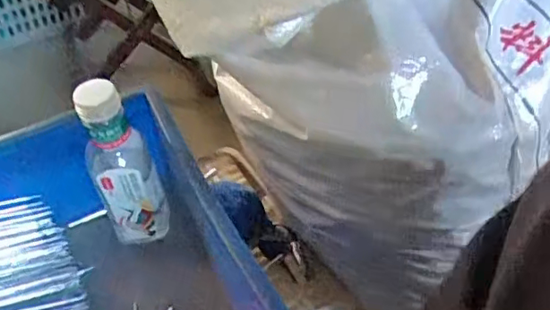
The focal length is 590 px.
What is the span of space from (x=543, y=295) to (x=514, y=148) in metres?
0.29

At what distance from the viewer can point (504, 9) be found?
451 millimetres

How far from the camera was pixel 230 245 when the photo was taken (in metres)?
0.49

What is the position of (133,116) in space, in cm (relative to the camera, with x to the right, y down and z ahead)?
(-15.4, -4.2, 64.1)

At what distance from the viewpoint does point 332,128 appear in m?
0.42

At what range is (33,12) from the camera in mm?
1618

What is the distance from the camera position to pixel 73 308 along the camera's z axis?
0.61m

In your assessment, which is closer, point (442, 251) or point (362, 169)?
point (362, 169)

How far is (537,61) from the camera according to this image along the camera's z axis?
471mm

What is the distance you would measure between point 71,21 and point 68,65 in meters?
0.17

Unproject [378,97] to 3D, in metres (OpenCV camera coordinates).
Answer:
(0.072, -0.040, 0.412)

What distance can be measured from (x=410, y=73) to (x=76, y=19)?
1.39 m

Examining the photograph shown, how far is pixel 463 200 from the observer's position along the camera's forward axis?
468 millimetres

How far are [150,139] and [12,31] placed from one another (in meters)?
1.23

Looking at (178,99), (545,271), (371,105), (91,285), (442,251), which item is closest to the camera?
(545,271)

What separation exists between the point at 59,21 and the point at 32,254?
1148mm

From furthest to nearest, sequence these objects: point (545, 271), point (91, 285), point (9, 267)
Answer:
point (91, 285) → point (9, 267) → point (545, 271)

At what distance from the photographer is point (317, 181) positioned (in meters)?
0.49

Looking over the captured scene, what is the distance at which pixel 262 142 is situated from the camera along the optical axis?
0.51 m

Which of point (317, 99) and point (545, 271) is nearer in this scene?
point (545, 271)

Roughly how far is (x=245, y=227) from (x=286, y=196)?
160 millimetres

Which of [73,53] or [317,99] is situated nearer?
[317,99]

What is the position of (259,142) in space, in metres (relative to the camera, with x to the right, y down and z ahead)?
(-0.014, -0.011, 0.515)
